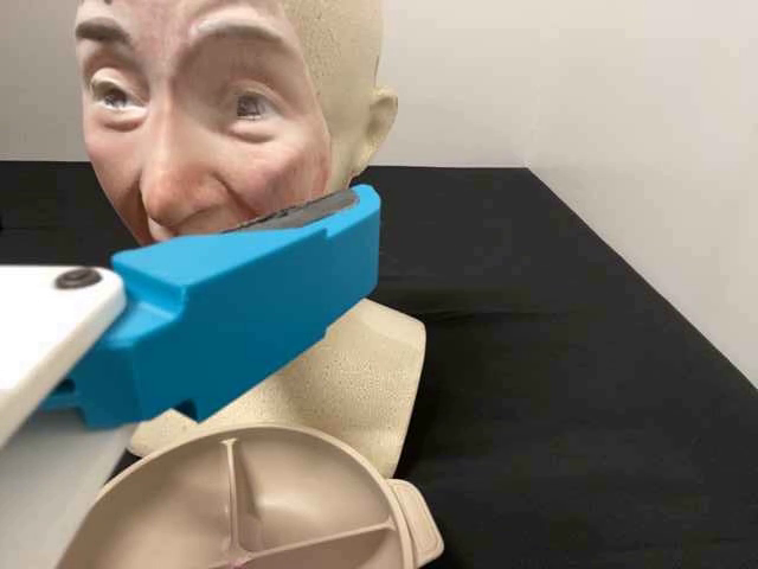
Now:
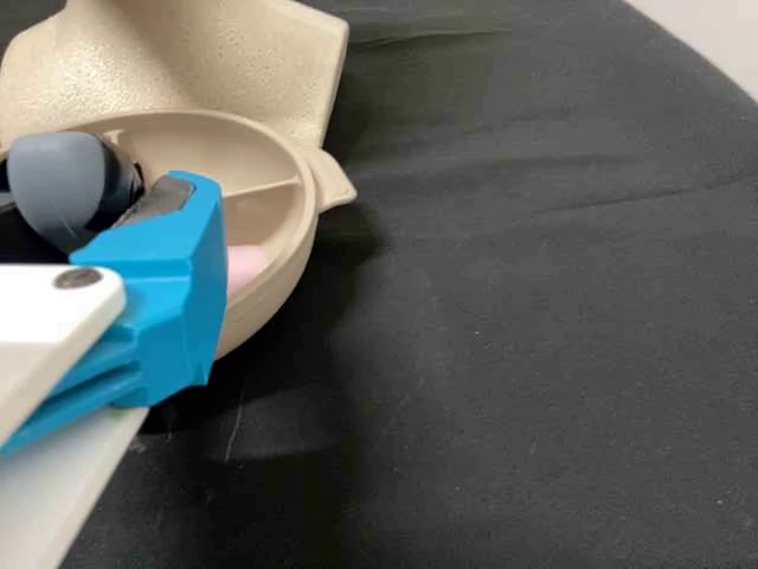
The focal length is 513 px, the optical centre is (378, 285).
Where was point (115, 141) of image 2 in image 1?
[230, 449]
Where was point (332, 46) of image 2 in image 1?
[416, 361]
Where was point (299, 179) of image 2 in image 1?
[393, 524]
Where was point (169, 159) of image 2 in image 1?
[269, 465]
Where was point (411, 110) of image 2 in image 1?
[476, 401]
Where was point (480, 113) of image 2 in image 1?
[540, 412]
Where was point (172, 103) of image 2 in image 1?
[279, 414]
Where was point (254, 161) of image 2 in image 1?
[346, 482]
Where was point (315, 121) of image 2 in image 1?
[399, 432]
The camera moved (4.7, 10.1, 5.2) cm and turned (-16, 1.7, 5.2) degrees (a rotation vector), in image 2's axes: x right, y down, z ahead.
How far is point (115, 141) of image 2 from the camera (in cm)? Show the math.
Same point in image 1: (230, 449)
Lens distortion: small
Corrected for the turn = (230, 449) rotated by (16, -1.7, -5.2) degrees = (230, 314)
Disparity in y = 314 - 141 = 173 px
Pixels from centre = 314 - 285 = 29 px
Depth = (focal length * move down - pixels from centre * move ahead) / disparity = (513 * 10.1 - 29 * 5.2) / 173 = (5181.3 - 150.8) / 173 = 5030.5 / 173 = 29.1 cm
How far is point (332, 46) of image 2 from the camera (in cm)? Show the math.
Same point in image 1: (416, 361)
Lens distortion: small
Corrected for the turn = (416, 361) rotated by (16, -1.7, -5.2) degrees = (401, 214)
Disparity in y = 214 - 46 = 168 px
Pixels from centre = 214 - 285 = -71 px
Depth = (focal length * move down - pixels from centre * move ahead) / disparity = (513 * 10.1 - (-71) * 5.2) / 168 = (5181.3 - (-369.2)) / 168 = 5550.5 / 168 = 33.0 cm
